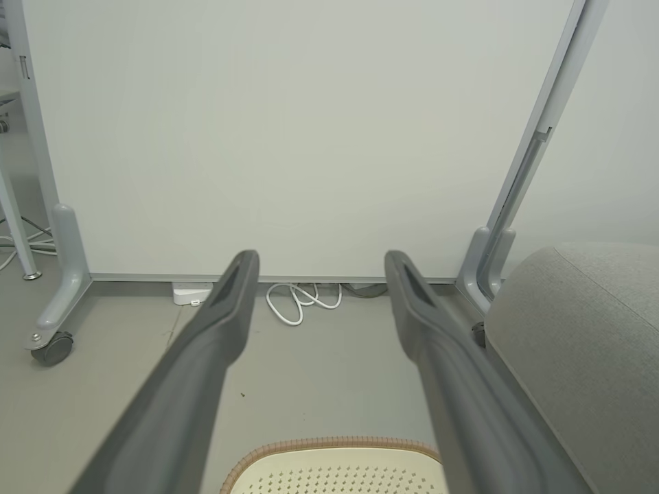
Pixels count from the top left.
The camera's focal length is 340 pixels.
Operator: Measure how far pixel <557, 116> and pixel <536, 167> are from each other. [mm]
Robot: 117 millimeters
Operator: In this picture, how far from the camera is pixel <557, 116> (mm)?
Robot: 713 millimeters
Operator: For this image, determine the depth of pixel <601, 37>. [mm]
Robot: 633 millimeters
